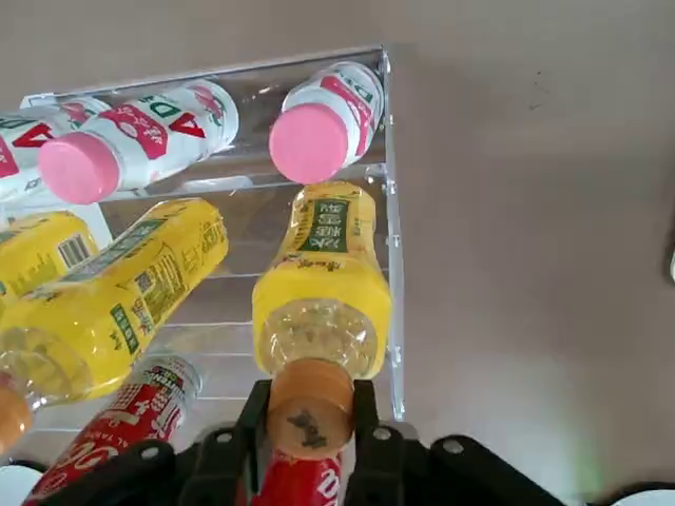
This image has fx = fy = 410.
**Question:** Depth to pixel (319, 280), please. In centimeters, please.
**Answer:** 17.1 cm

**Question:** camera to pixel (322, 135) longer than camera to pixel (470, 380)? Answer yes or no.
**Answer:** no

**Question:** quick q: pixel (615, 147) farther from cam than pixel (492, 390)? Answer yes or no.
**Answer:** no

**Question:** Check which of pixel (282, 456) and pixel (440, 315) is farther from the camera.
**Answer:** pixel (440, 315)

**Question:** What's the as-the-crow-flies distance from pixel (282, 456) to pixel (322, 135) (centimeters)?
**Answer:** 16.4 cm

